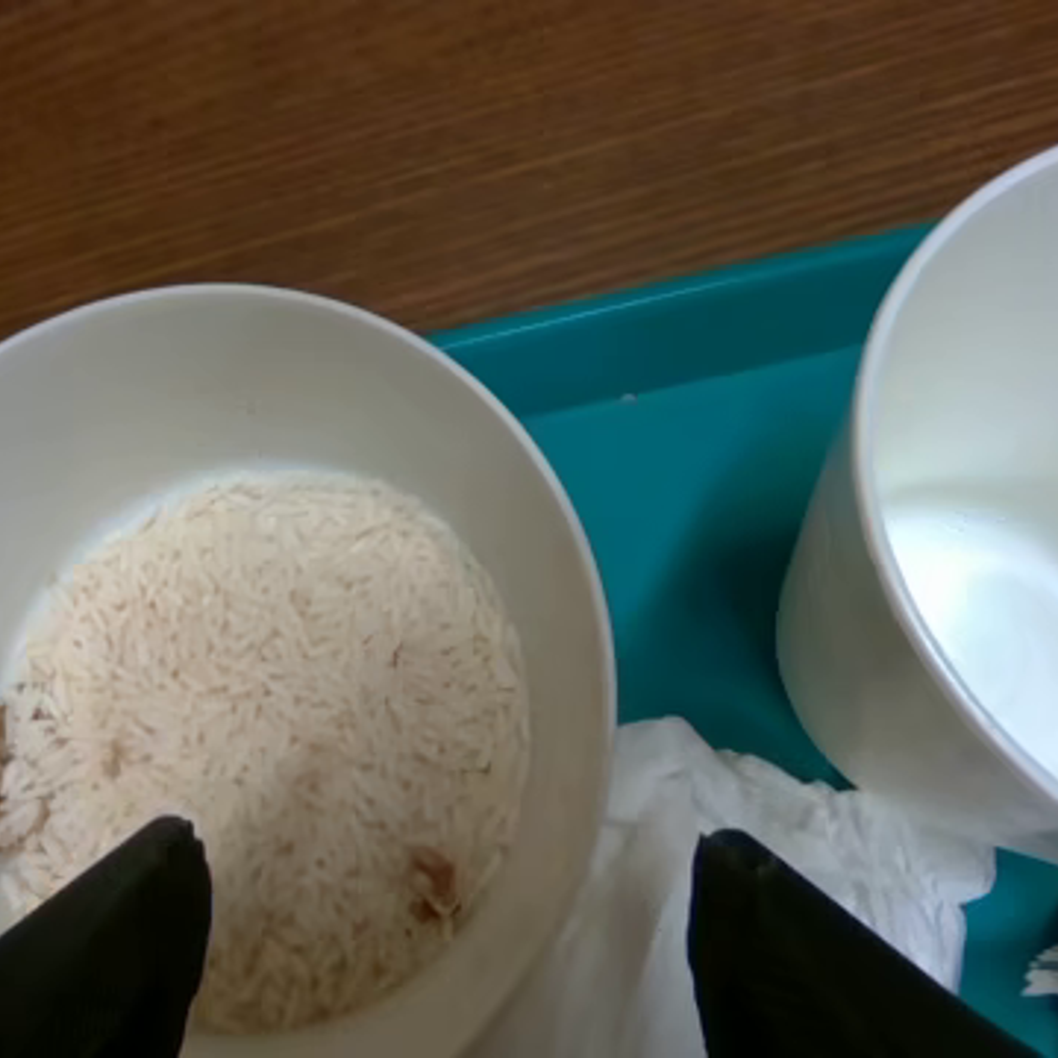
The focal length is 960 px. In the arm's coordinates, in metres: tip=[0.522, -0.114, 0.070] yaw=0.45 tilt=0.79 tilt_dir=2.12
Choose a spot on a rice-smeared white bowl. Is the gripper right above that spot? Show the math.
Rice-smeared white bowl: pixel (177, 383)
Where the gripper would land: (476, 866)
Offset right in the picture: about -0.047 m
Offset up in the picture: about 0.073 m
Picture right, in the arm's axes = (cos(yaw), sin(yaw)) = (cos(0.45), sin(0.45)) = (0.900, 0.435)
Picture up, in the arm's axes = (-sin(yaw), cos(yaw)) = (-0.435, 0.900)
Move = offset right * picture right + offset up * picture up = -0.047 * (0.900, 0.435) + 0.073 * (-0.435, 0.900) = (-0.074, 0.045) m
New position = tip + move = (0.522, -0.114) + (-0.074, 0.045) = (0.448, -0.069) m
Length of the move = sqrt((-0.074)^2 + 0.045^2) = 0.087 m
Lined up (within 0.02 m)? 0.087 >= 0.02, so no
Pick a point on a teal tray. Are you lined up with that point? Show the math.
Teal tray: pixel (674, 383)
Where the gripper would land: (476, 866)
Offset right in the picture: about 0.037 m
Offset up in the picture: about 0.088 m
Picture right, in the arm's axes = (cos(yaw), sin(yaw)) = (cos(0.45), sin(0.45)) = (0.900, 0.435)
Picture up, in the arm's axes = (-sin(yaw), cos(yaw)) = (-0.435, 0.900)
Move = offset right * picture right + offset up * picture up = 0.037 * (0.900, 0.435) + 0.088 * (-0.435, 0.900) = (-0.005, 0.095) m
New position = tip + move = (0.522, -0.114) + (-0.005, 0.095) = (0.517, -0.019) m
Length of the move = sqrt((-0.005)^2 + 0.095^2) = 0.095 m
Lined up (within 0.02 m)? 0.095 >= 0.02, so no
